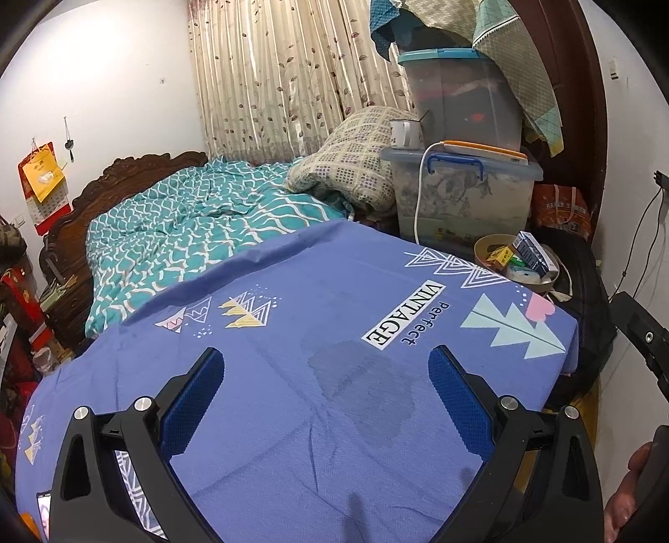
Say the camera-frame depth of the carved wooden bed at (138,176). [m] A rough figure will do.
roughly 1.58 meters

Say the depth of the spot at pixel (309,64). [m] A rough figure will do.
roughly 1.14 meters

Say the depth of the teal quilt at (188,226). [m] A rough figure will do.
roughly 1.04 meters

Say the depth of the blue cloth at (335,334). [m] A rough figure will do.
roughly 0.35 meters

